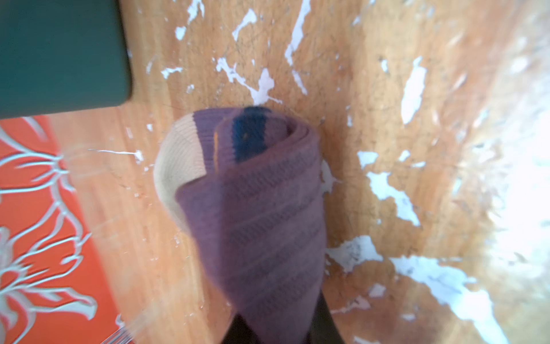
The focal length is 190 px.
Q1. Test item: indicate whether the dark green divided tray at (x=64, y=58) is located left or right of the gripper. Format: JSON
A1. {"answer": "left"}

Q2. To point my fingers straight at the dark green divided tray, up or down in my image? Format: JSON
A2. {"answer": "up"}

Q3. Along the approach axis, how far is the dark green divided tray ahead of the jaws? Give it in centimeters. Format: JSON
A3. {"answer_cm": 6.8}

